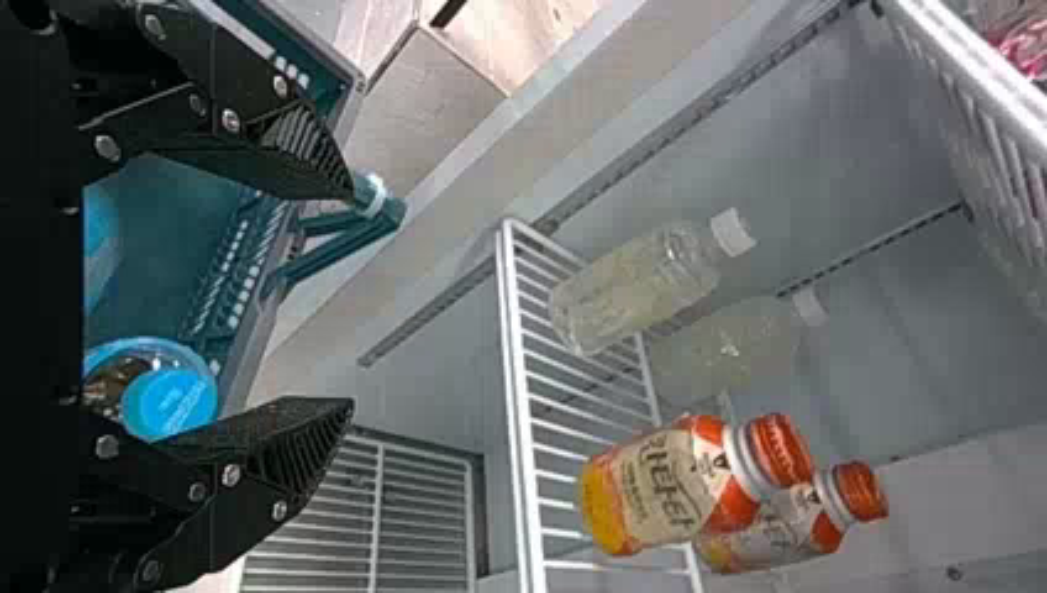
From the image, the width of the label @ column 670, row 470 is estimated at 6.1 cm.
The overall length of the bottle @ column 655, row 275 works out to 15.2 cm.
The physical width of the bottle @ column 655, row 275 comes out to 5.9 cm.
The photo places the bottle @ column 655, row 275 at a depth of 36.5 cm.
